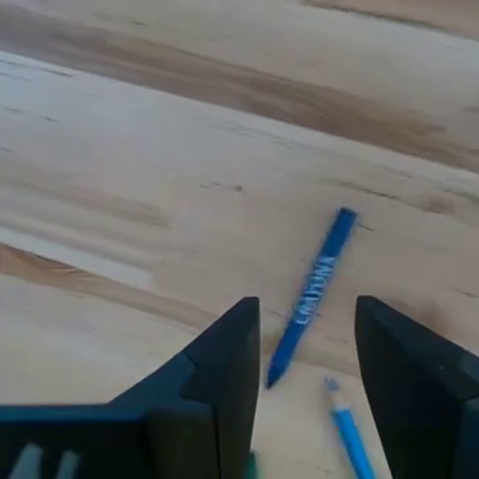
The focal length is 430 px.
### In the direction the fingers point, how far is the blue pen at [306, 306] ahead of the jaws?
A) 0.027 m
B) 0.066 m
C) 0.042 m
B

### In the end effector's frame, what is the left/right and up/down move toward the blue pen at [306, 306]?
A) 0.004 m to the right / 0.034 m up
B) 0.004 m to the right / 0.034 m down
B

